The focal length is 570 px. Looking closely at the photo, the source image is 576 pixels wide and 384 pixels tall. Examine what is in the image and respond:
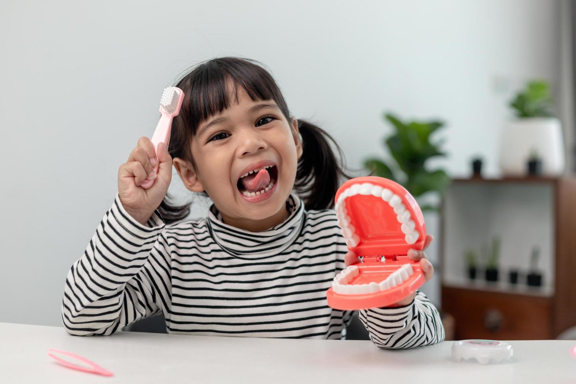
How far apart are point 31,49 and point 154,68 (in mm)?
232

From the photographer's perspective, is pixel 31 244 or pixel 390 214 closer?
pixel 390 214

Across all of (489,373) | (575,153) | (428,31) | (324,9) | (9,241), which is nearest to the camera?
(489,373)

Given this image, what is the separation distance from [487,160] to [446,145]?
456 millimetres

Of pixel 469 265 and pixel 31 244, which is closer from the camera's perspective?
pixel 31 244

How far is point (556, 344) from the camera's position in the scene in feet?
2.44

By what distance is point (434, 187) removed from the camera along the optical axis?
2.11 meters

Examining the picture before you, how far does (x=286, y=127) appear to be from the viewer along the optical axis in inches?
40.0

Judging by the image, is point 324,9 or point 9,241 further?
point 324,9

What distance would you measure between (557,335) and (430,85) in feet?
3.98

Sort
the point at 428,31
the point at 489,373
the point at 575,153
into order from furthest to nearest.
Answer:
the point at 575,153, the point at 428,31, the point at 489,373

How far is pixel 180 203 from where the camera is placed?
1262 mm

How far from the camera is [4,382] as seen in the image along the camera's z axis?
58 cm

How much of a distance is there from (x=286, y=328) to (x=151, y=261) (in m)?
0.27

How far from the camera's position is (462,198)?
9.03ft

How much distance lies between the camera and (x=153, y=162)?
845 millimetres

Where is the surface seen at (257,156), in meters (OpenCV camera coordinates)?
(-0.05, -0.06, 0.97)

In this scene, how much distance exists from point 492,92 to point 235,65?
2367 millimetres

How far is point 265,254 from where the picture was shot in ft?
3.48

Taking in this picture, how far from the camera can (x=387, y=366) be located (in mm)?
654

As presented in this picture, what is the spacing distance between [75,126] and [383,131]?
1631 mm

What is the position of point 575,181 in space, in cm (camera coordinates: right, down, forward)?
(125, -4, 247)

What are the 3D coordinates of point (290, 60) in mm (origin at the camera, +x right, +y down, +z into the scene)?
(7, -372, 1612)
